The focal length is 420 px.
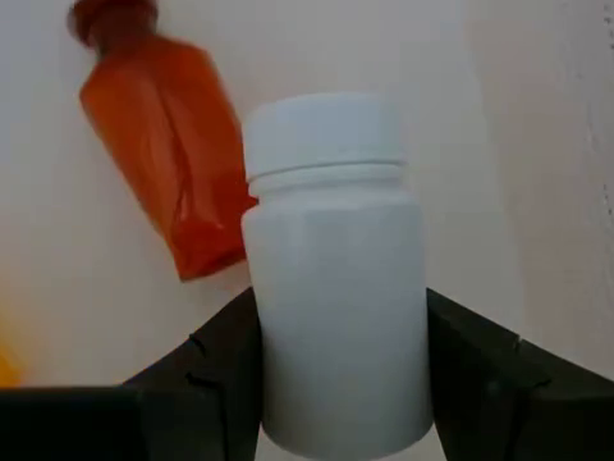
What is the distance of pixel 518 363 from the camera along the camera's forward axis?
66 mm

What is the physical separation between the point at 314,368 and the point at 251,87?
0.105 meters

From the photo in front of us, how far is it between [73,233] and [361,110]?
0.105m

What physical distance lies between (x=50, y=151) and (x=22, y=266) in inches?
1.50

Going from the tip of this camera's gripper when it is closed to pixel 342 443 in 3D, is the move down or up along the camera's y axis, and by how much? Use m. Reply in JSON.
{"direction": "down", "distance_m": 0.022}

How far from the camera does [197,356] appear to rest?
0.067m

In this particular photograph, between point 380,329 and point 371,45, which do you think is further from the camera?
point 371,45

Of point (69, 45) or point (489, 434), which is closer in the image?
point (489, 434)

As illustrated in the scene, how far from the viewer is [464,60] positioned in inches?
6.32

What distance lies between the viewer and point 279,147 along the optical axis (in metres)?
0.080

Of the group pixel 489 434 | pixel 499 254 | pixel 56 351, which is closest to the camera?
pixel 489 434

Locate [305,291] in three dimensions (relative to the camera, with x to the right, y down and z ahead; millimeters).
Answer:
(0, 11, 79)

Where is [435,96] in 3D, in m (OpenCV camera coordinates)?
(0.049, -0.051, 0.158)

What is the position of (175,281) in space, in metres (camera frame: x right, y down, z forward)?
(-0.045, 0.017, 0.140)

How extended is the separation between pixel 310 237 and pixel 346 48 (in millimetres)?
101

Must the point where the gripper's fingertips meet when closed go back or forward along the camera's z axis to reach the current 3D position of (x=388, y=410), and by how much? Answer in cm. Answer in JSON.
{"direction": "back", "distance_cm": 3.0}

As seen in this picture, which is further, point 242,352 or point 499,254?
point 499,254

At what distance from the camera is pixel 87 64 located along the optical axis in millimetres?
135

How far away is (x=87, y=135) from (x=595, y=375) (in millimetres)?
146

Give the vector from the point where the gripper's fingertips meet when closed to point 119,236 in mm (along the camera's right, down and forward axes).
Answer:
(-71, -17, 27)

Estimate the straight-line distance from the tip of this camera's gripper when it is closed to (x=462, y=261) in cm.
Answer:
7.4

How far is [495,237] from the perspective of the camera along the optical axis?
0.164 m

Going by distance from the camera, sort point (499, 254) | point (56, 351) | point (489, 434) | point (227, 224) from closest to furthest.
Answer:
point (489, 434), point (227, 224), point (56, 351), point (499, 254)

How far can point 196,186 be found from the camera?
4.38 inches

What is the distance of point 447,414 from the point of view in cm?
8.3

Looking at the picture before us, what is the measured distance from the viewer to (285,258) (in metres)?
0.080
